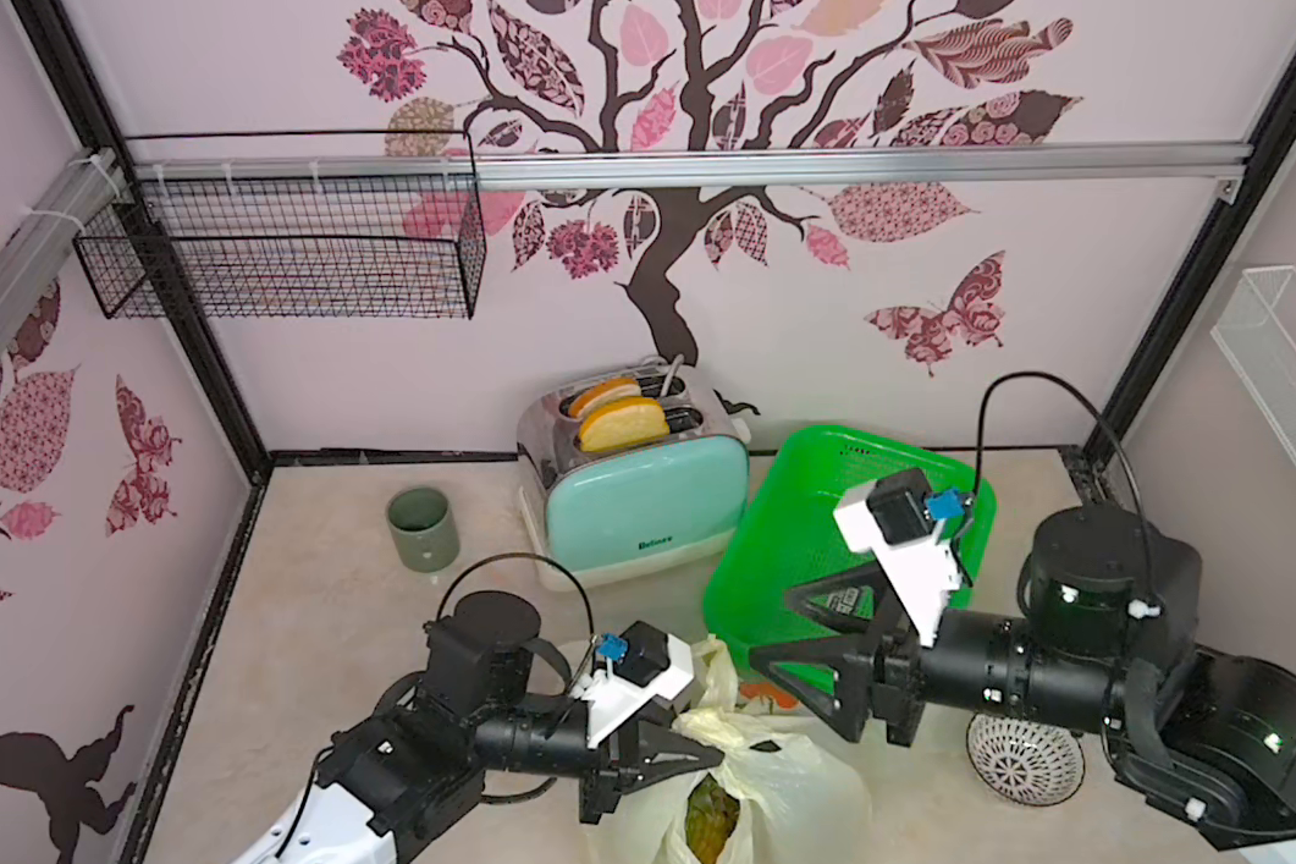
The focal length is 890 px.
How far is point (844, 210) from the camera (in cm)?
100.9
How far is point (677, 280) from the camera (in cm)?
107.8
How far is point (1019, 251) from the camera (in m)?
1.047
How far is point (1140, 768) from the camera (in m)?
0.430
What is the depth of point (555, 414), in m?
1.019
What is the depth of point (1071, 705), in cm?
46.4
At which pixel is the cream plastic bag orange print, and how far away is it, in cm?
(803, 809), 65.5 cm
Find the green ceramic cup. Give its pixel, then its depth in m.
(422, 523), 1.063 m
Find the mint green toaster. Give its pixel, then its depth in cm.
(593, 517), 97.7 cm
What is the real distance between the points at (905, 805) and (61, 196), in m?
1.021
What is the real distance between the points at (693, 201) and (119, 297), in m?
0.607
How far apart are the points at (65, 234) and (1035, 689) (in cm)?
89.9
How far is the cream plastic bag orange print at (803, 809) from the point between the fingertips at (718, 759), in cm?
7.2
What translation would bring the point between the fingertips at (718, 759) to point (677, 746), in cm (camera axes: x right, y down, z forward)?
-3.2, -1.7, -2.8
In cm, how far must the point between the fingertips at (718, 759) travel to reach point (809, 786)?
6.9
